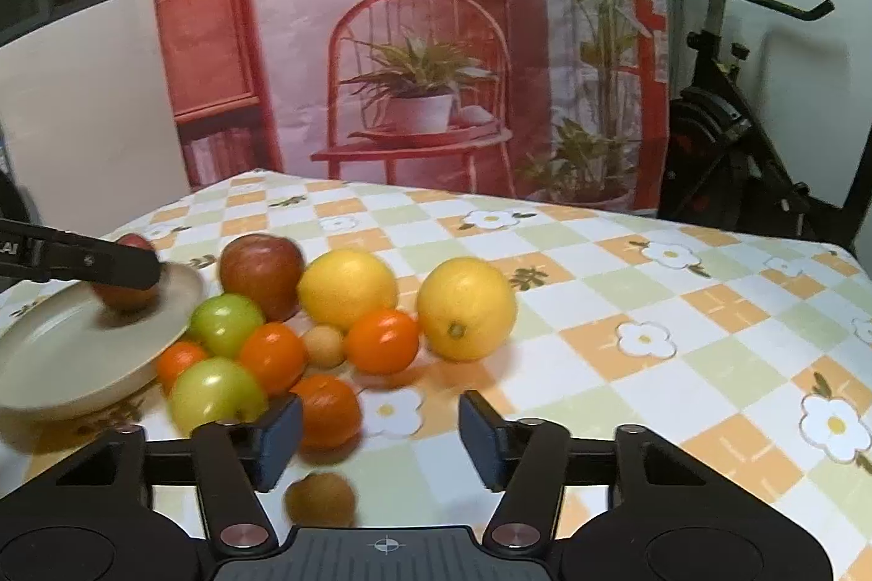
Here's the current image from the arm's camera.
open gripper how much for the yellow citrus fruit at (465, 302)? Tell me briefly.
53 millimeters or so.
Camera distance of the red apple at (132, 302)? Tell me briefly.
333 millimeters or so.
